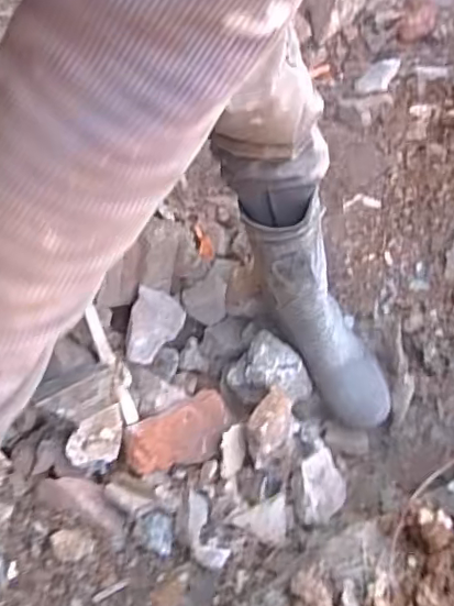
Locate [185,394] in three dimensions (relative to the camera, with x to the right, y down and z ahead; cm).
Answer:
(-6.2, 13.5, 91.0)

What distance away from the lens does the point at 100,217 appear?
0.958 feet

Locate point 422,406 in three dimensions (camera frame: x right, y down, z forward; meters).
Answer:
(0.285, 0.151, 0.902)

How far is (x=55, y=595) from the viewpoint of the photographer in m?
0.760

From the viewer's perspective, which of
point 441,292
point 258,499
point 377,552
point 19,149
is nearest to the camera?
point 19,149

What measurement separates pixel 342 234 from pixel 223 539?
523 millimetres

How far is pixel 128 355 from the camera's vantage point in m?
0.946

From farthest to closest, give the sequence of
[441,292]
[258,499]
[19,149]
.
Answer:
1. [441,292]
2. [258,499]
3. [19,149]

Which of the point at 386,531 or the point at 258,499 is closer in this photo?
the point at 386,531

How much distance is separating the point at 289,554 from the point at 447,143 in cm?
67.7

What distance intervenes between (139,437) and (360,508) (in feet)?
1.089

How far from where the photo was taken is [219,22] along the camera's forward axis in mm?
248

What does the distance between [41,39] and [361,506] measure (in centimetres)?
78.4

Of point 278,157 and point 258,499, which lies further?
point 258,499

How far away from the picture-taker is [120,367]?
88.6 cm

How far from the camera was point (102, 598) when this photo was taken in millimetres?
752

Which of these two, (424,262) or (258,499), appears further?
(424,262)

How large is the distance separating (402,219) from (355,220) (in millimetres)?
75

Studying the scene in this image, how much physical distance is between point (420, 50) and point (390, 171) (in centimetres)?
29.4

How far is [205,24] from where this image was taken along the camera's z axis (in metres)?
0.250

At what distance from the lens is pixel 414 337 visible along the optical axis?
93.2 centimetres

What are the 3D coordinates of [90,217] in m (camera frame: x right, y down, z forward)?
(-0.064, -0.040, 0.291)

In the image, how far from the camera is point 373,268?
3.305 ft
